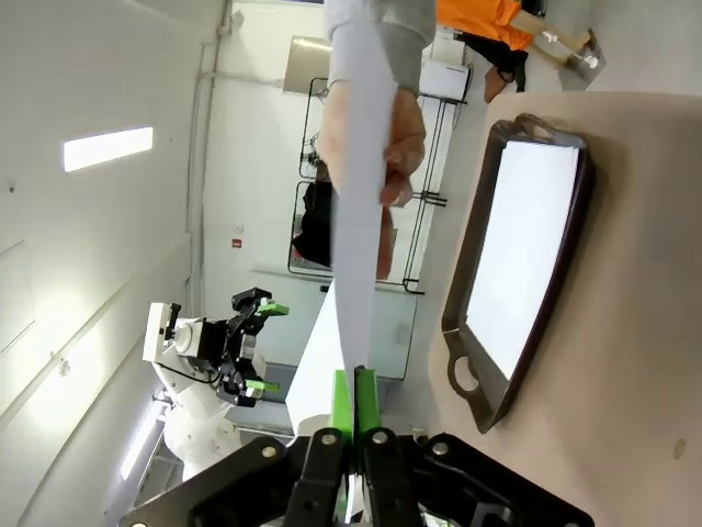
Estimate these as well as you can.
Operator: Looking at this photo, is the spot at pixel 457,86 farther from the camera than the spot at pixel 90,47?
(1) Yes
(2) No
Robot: (1)
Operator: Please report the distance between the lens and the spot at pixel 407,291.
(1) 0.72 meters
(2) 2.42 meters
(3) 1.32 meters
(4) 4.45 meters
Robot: (4)
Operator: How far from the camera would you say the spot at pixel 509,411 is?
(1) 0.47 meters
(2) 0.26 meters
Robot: (1)
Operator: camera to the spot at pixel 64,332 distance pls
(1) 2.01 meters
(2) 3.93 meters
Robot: (1)
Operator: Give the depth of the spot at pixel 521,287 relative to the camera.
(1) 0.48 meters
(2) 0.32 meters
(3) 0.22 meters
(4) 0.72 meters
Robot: (1)
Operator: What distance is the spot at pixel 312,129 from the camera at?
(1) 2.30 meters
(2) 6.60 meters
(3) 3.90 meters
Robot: (3)
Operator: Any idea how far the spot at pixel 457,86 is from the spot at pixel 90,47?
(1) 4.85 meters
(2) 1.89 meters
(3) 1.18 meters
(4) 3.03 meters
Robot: (4)
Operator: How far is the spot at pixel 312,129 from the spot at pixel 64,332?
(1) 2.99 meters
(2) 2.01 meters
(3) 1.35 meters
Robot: (1)
